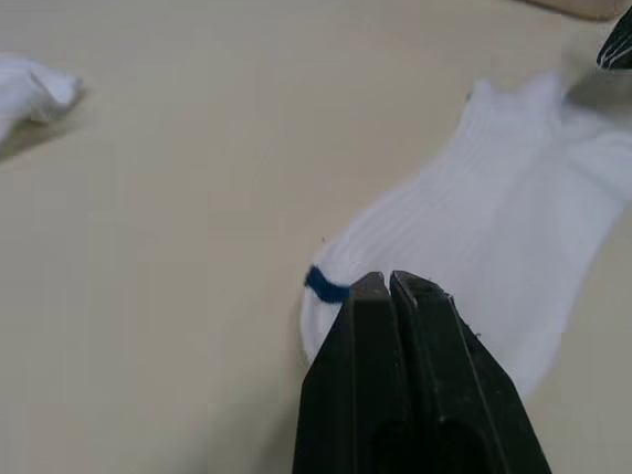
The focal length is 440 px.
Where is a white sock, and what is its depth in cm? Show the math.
Position in the image: (505, 221)
Edges: (389, 193), (575, 296)
Apparent size = √((575 - 389)² + (296 - 193)²) = 213 px
True size ≈ 7.9 cm
Distance from the camera = focal length × true size / apparent size = 440 × 7.9 / 213 = 16.3 cm
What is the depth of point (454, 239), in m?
0.16
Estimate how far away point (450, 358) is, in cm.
6.5
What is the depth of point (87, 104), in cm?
22.6
